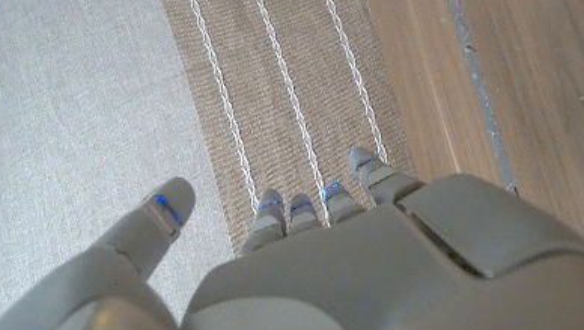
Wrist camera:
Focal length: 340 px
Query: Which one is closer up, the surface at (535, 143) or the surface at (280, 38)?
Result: The surface at (535, 143).
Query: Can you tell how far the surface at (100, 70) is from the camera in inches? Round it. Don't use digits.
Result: Twenty-two inches.
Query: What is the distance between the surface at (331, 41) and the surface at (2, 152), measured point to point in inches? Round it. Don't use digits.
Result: Twenty-three inches.
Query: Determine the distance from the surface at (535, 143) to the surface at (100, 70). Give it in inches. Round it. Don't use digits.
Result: Twenty-four inches.
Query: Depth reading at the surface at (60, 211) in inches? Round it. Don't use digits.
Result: Twenty-two inches.
